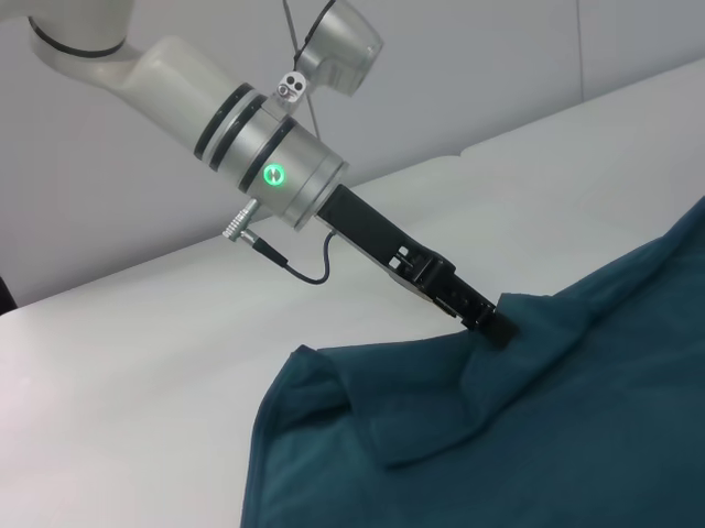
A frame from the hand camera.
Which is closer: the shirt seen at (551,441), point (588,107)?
The shirt seen at (551,441).
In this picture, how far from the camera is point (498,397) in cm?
Approx. 44.7 cm.
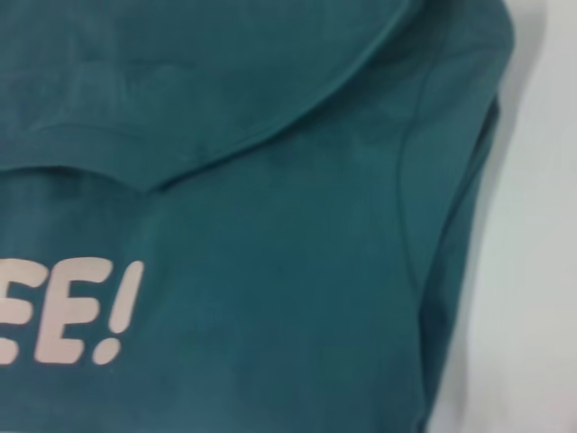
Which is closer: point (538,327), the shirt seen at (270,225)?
Point (538,327).
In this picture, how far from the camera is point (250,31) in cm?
Approx. 31.8 cm.
